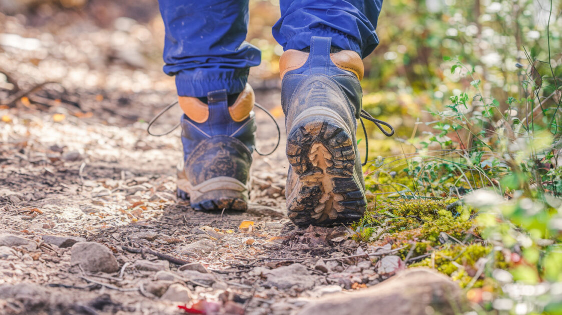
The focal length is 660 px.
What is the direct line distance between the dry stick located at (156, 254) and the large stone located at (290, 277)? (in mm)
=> 173 millimeters
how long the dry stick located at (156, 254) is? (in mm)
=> 90 millimeters
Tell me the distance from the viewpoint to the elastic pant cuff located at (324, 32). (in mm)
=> 913 millimeters
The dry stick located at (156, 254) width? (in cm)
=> 0.6 centimeters
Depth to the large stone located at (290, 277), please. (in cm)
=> 76.9 centimeters
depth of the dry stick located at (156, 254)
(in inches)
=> 32.2 inches
